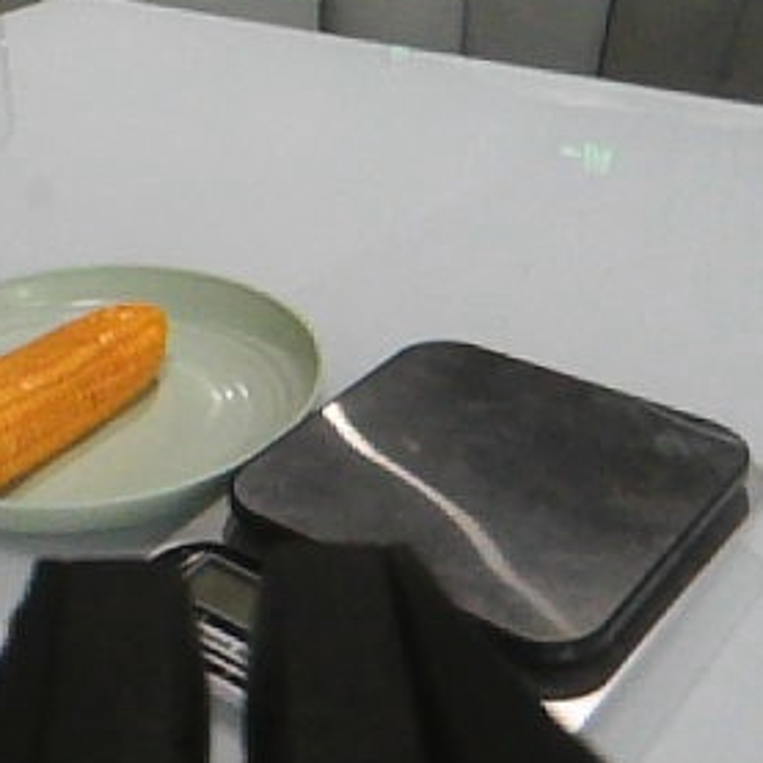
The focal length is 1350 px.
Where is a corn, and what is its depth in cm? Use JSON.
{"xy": [12, 414], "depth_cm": 50.8}
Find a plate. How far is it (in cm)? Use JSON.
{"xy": [238, 381], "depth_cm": 57.9}
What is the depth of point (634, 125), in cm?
86.7
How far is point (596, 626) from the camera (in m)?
0.389
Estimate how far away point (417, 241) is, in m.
0.726
